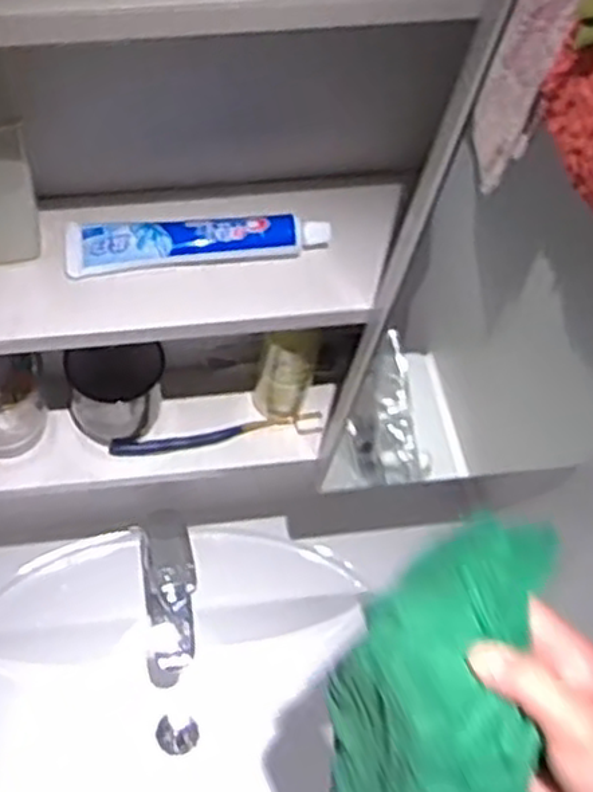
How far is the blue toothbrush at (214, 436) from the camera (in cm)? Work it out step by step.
Edges: (108, 452), (321, 421)
Physical size parallel to the image plane: about 18.8 cm
Apparent size = sqrt((321 - 108)^2 + (452 - 421)^2) = 215 px
Focal length: about 890 px
Depth = focal length * physical size / apparent size = 890 * 18.8 / 215 = 77.8 cm
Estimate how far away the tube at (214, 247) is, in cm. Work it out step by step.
Edges: (65, 252), (330, 232)
Physical size parallel to the image plane: about 17.9 cm
Apparent size = sqrt((330 - 65)^2 + (252 - 232)^2) = 266 px
Depth = focal length * physical size / apparent size = 890 * 17.9 / 266 = 59.9 cm
